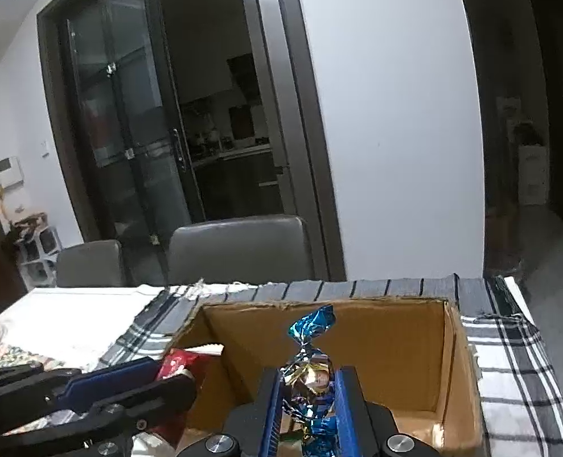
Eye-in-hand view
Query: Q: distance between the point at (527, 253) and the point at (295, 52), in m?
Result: 1.93
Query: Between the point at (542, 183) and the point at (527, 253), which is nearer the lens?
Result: point at (527, 253)
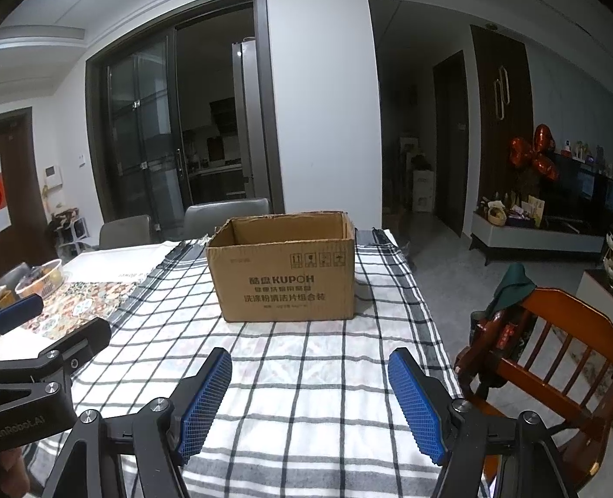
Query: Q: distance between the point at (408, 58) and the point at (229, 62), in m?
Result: 2.43
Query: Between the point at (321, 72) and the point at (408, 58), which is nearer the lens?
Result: point at (321, 72)
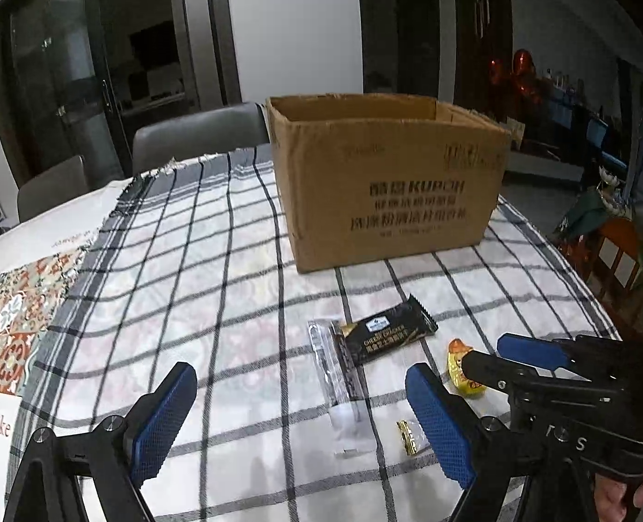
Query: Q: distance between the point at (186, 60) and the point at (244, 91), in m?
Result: 0.47
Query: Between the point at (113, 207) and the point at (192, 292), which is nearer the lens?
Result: point at (192, 292)
